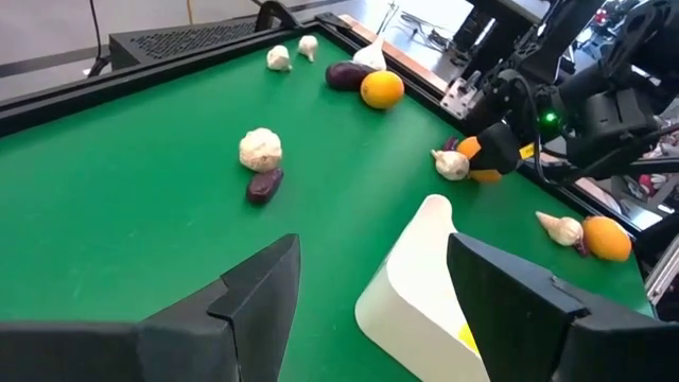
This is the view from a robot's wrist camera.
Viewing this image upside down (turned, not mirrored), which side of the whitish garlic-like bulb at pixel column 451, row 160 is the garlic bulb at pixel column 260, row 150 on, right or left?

Right

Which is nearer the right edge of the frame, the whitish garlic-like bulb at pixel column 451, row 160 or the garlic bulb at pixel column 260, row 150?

The whitish garlic-like bulb

